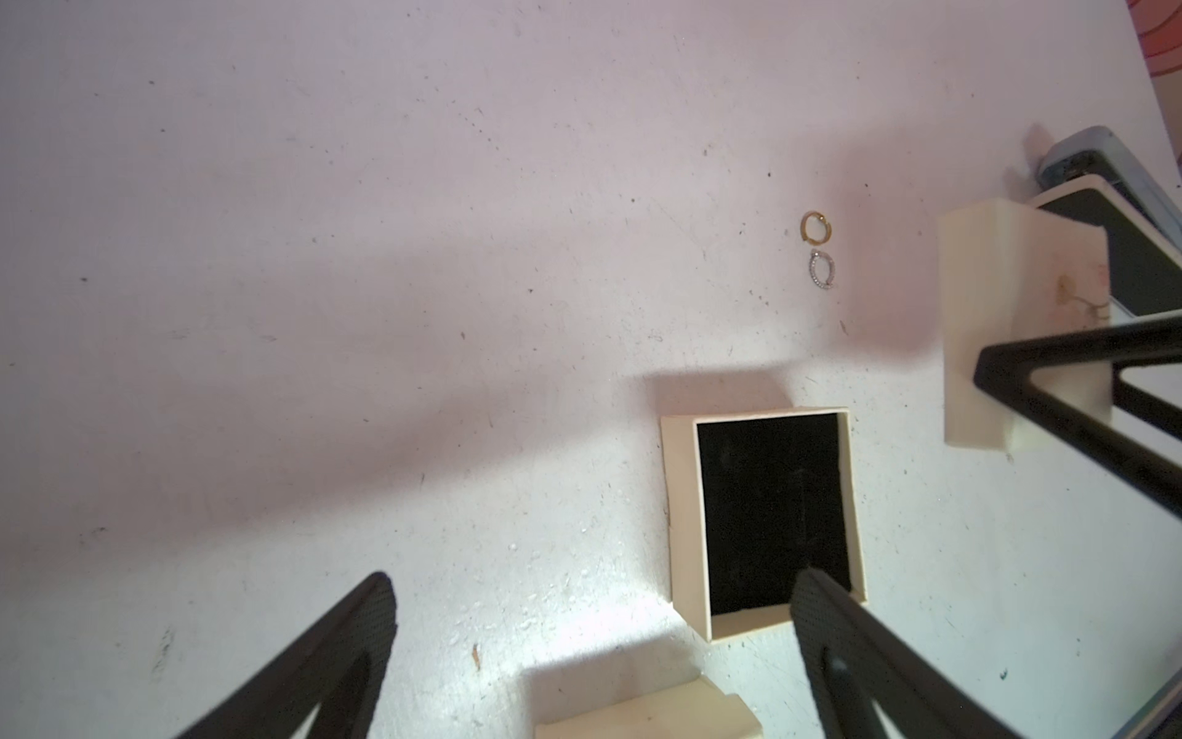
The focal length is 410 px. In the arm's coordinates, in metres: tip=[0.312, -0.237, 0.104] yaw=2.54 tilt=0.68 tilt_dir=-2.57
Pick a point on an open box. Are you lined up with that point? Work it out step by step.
Open box: pixel (681, 512)
Going straight down, the gripper lands at: (530, 520)
Offset right in the picture ≈ 0.064 m
Offset up in the picture ≈ 0.003 m
Picture right, in the arm's axes = (cos(yaw), sin(yaw)) = (cos(2.54), sin(2.54)) = (-0.824, 0.566)
Picture up, in the arm's axes = (-sin(yaw), cos(yaw)) = (-0.566, -0.824)
Move = offset right * picture right + offset up * picture up = 0.064 * (-0.824, 0.566) + 0.003 * (-0.566, -0.824) = (-0.054, 0.034) m
New position = tip + move = (0.312, -0.237) + (-0.054, 0.034) = (0.258, -0.203) m
Length of the move = sqrt((-0.054)^2 + 0.034^2) = 0.064 m
Lined up (within 0.02 m)? 0.064 >= 0.02, so no
